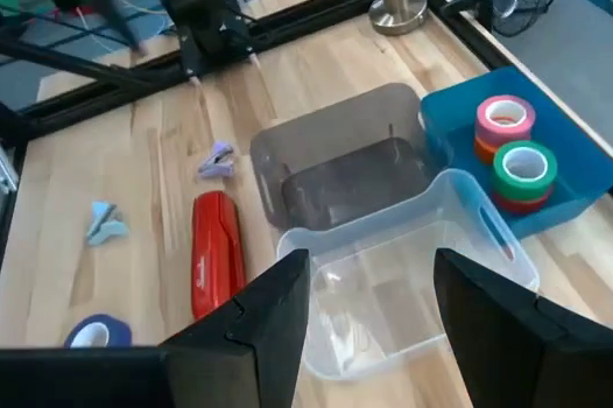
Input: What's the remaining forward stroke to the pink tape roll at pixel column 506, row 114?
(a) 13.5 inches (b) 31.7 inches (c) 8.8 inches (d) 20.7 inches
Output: a
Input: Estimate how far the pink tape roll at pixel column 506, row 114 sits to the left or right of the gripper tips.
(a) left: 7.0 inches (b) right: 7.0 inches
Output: b
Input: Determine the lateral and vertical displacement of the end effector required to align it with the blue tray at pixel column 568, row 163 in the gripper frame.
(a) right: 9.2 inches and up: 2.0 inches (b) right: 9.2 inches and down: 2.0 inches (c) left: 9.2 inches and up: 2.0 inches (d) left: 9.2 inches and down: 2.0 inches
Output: b
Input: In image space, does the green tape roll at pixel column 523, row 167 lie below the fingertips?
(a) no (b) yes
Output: a
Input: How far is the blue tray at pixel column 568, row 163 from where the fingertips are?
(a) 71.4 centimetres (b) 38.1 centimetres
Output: b
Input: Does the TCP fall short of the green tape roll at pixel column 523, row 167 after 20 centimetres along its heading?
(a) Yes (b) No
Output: a
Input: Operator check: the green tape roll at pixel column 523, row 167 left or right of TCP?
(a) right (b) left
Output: a
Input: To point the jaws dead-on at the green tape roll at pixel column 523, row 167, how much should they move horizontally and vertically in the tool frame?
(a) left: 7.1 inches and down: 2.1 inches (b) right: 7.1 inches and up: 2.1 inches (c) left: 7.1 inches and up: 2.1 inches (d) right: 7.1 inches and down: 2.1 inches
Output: d
